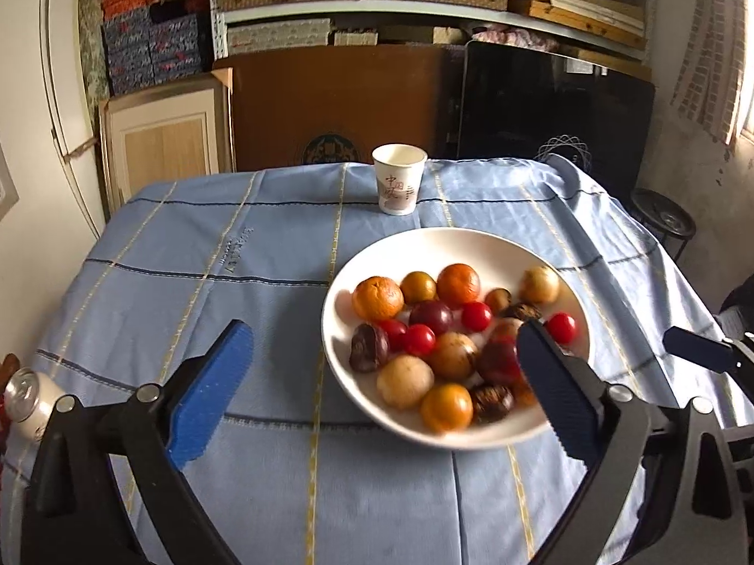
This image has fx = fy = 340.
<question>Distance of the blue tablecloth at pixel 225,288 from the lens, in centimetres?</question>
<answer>Roughly 35.5 centimetres</answer>
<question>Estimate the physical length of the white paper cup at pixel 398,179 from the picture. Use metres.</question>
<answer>Roughly 0.107 metres</answer>
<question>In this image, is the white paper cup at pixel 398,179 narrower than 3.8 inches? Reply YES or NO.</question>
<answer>YES</answer>
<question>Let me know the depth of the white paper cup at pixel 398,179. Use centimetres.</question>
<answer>Roughly 44.4 centimetres</answer>
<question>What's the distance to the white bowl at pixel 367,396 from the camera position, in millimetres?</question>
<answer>Roughly 241 millimetres</answer>
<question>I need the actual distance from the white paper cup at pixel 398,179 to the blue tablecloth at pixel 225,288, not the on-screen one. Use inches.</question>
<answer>Roughly 10.2 inches</answer>
